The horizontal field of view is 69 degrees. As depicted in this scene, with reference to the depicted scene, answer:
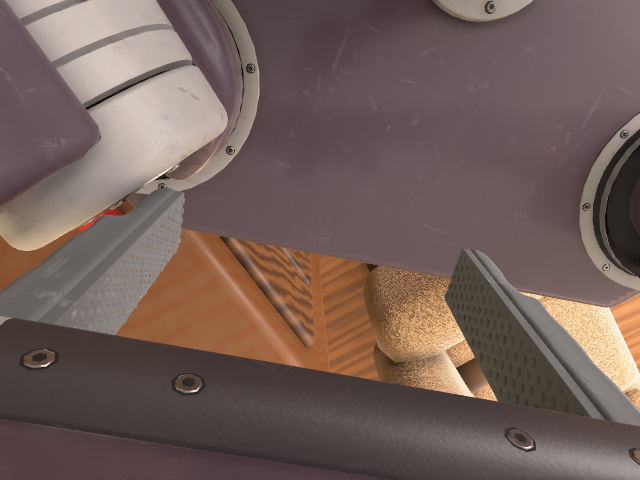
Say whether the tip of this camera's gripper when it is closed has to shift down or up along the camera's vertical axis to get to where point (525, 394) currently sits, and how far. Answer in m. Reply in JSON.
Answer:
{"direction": "down", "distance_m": 0.038}

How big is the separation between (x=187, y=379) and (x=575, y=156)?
0.322 metres

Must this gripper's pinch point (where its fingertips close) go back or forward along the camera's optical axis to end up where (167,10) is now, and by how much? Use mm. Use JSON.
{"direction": "forward", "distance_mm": 24}

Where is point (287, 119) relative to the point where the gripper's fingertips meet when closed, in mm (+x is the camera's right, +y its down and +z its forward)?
(-21, -81, 112)

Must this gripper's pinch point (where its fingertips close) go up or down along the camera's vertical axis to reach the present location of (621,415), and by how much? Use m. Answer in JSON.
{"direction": "down", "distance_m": 0.035}

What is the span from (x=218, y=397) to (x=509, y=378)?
9.8 cm

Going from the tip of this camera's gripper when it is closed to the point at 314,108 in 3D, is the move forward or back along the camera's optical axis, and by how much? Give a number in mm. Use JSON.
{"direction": "forward", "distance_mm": 110}

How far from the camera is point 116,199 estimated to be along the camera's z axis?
15.8cm

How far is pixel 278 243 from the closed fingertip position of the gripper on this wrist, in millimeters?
144

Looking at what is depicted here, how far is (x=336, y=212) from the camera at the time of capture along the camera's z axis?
0.320 m

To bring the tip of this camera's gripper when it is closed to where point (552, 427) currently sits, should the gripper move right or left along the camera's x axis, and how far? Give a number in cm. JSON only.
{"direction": "right", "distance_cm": 3.7}

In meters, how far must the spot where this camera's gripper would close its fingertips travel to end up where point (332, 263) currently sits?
1.469

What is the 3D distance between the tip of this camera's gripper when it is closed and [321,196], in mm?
134

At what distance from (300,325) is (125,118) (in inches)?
27.26

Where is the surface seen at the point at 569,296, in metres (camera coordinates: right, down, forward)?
(0.189, 0.043, 0.349)

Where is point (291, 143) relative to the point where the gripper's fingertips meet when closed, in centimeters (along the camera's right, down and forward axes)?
(-1.9, -6.6, 11.7)

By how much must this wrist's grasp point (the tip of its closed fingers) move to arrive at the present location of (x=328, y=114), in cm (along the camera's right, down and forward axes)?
(0.5, -8.4, 11.2)

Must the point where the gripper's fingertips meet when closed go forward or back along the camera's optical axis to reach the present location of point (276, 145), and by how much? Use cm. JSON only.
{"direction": "forward", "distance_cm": 11.7}

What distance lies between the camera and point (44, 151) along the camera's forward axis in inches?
5.03

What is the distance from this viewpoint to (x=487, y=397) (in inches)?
47.29
